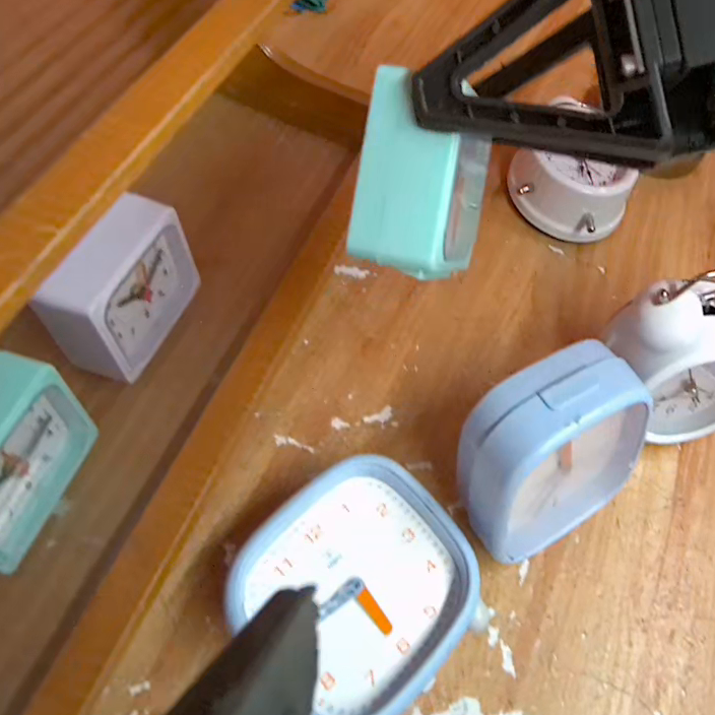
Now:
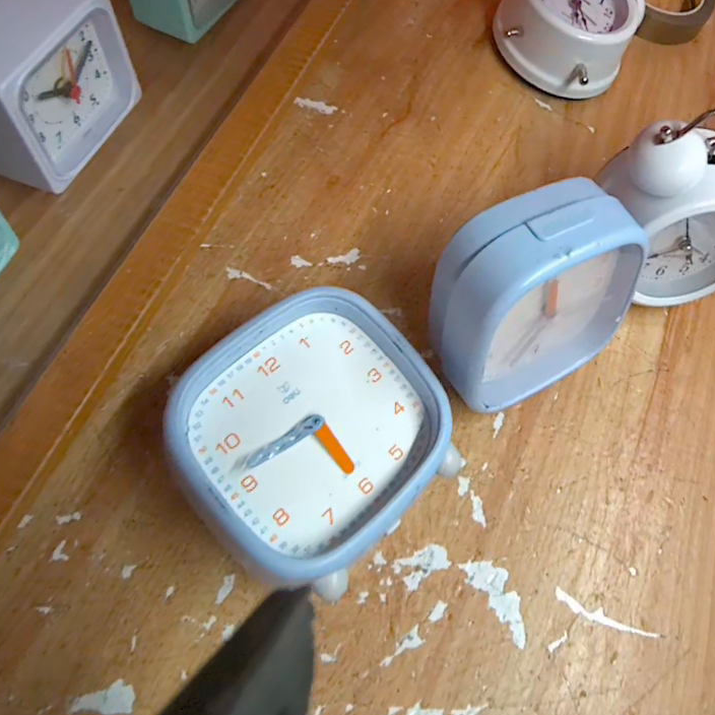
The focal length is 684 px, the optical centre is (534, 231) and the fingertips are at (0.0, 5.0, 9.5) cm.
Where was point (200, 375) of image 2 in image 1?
[254, 547]
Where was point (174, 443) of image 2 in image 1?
[231, 612]
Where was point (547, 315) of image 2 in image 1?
[563, 469]
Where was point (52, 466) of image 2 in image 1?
[128, 640]
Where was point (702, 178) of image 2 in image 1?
[699, 334]
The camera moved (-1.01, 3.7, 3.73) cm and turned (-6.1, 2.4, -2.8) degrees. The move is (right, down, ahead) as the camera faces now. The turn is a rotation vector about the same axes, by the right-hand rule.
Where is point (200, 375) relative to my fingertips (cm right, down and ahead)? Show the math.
Same point in image 1: (254, 547)
Lens distortion: small, but non-square pixels can throw off triangulation
Estimated depth ≈ 24.9 cm
Right of the camera ≈ -12.2 cm
Down from the camera ≈ 4.9 cm
Offset = (right, down, depth) − fingertips = (-12.2, 4.9, 24.9) − (0.0, 5.0, 9.5) = (-12.2, -0.1, 15.4) cm
Between the fingers? no
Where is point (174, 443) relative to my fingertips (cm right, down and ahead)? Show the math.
Same point in image 1: (231, 612)
Lens distortion: small, but non-square pixels can throw off triangulation
Estimated depth ≈ 23.6 cm
Right of the camera ≈ -12.5 cm
Down from the camera ≈ 6.9 cm
Offset = (right, down, depth) − fingertips = (-12.5, 6.9, 23.6) − (0.0, 5.0, 9.5) = (-12.5, 1.9, 14.1) cm
Between the fingers? no
